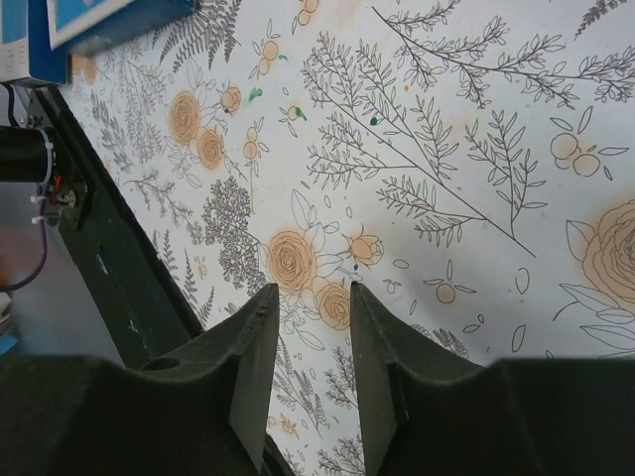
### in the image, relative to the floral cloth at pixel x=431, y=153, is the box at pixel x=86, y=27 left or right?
left

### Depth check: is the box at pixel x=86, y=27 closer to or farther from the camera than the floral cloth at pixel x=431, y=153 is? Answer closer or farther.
farther

